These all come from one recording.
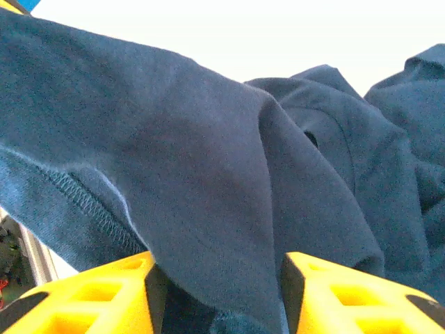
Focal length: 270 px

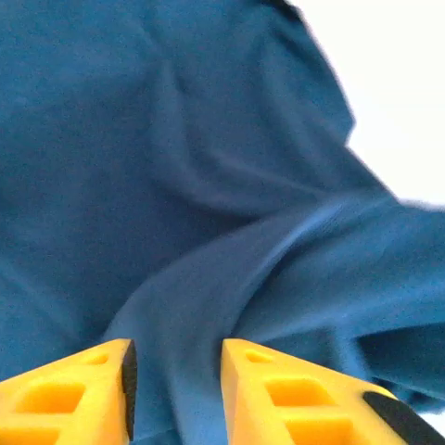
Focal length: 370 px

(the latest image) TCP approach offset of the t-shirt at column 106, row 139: 16.4 centimeters.
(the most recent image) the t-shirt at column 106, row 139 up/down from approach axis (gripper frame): 1.8 centimeters up.
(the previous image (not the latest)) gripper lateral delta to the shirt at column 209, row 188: 0.6 centimeters to the left.
